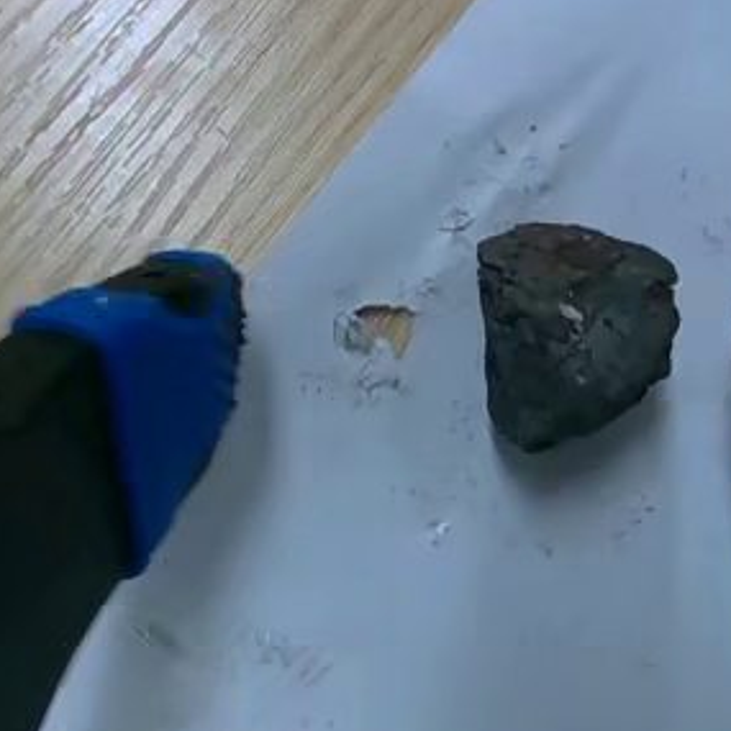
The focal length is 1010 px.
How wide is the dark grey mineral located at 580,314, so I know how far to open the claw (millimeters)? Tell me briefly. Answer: Roughly 22 mm.
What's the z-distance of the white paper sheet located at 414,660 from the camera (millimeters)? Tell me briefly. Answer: 121 mm, roughly.
